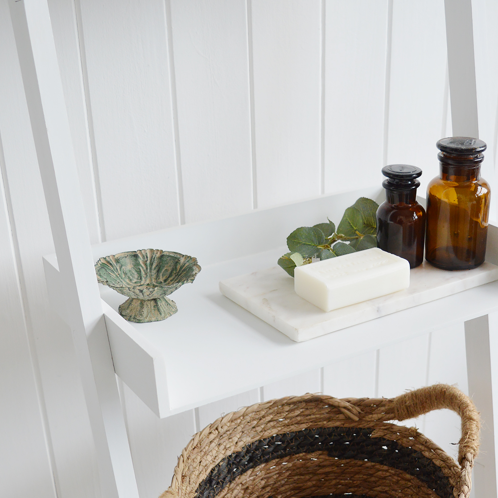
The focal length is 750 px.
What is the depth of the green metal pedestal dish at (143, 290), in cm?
75.0
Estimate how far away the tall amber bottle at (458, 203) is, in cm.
80.5
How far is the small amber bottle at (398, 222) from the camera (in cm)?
80.3
